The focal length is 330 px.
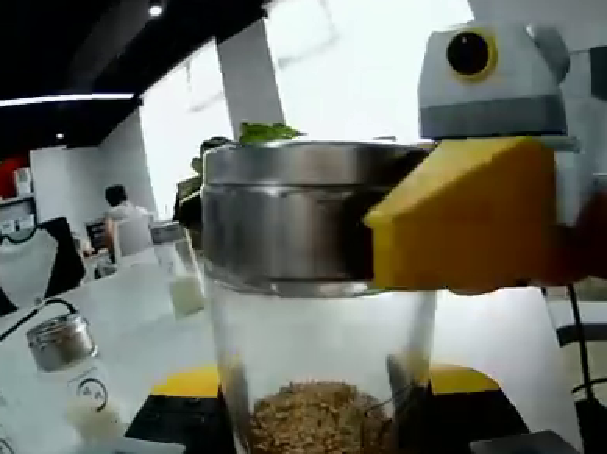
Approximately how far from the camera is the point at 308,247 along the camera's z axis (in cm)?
6.4

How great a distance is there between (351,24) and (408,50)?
1.751 feet

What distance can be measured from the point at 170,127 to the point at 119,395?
3987 mm

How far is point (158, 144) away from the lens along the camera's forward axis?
3861 mm

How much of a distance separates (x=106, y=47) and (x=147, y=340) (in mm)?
3707

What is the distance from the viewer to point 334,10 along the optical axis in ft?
7.498

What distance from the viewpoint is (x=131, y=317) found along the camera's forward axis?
1.473ft

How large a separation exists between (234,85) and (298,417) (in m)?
3.276

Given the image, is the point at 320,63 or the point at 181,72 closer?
the point at 320,63

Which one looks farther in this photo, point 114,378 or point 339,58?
point 339,58

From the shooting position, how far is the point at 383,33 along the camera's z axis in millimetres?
2138

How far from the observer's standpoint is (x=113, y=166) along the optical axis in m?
4.552

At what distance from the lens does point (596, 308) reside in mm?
231

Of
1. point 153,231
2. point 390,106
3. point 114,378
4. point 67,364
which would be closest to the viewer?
point 67,364

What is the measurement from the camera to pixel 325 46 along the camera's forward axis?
2416 mm

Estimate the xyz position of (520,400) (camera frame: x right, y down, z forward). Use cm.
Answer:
(10.8, 8.9, 12.2)

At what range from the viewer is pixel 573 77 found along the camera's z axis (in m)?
1.454

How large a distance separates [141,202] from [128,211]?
2048mm

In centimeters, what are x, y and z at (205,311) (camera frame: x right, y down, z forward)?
(-13.2, 11.2, 41.3)

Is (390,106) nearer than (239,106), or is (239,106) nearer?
(390,106)

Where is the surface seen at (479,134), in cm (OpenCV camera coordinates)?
(8.2, -4.3, 13.4)

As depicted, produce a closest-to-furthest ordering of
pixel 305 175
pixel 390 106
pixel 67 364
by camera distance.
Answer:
pixel 305 175 < pixel 67 364 < pixel 390 106
